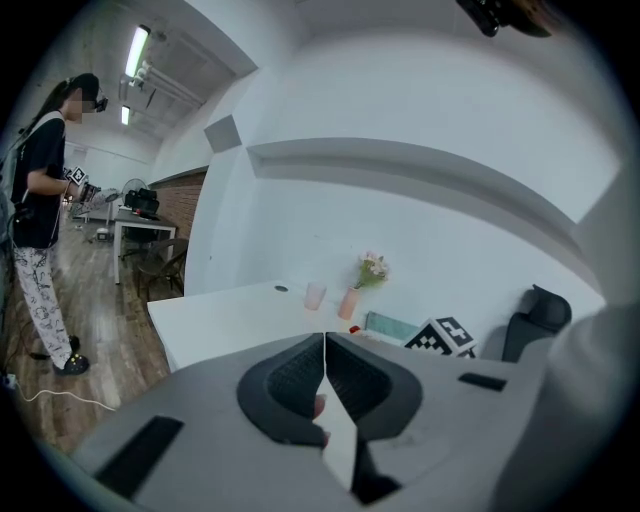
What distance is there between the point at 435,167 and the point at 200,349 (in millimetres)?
970

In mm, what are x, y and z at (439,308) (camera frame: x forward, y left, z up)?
(521, -502, -223)

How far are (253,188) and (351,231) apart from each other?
729 mm

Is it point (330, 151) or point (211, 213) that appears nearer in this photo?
point (330, 151)

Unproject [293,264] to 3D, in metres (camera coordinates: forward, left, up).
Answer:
(0.790, 0.143, -0.047)

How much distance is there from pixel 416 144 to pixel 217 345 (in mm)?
855

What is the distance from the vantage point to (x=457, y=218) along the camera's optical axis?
497mm

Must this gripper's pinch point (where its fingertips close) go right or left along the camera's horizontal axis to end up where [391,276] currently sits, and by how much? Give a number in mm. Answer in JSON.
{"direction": "right", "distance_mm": 294}

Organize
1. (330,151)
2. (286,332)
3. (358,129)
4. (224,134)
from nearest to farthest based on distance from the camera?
(286,332)
(358,129)
(330,151)
(224,134)

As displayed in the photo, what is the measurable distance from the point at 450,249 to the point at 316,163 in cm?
77.6

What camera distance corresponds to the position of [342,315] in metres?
0.57

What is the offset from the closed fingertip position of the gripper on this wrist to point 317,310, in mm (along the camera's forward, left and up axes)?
(474, 20, -167)

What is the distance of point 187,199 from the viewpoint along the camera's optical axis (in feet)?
4.69

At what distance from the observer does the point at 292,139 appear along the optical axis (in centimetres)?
63.3

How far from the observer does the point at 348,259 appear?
26.69 inches

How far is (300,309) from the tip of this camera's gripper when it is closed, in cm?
47.5

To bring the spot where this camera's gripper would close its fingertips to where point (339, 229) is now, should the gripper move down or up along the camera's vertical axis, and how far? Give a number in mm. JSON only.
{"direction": "up", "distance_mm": 177}

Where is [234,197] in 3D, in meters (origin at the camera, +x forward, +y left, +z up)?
(0.831, 0.535, 0.363)

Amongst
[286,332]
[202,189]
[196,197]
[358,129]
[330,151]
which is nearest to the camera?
[286,332]

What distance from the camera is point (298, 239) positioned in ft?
2.56

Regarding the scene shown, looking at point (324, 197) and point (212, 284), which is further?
point (212, 284)

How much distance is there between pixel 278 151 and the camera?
768 mm

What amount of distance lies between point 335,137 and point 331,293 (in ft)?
2.32

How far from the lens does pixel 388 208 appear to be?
24.10 inches

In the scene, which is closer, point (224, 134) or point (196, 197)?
point (224, 134)

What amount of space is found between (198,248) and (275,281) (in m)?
0.65

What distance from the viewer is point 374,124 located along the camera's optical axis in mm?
485
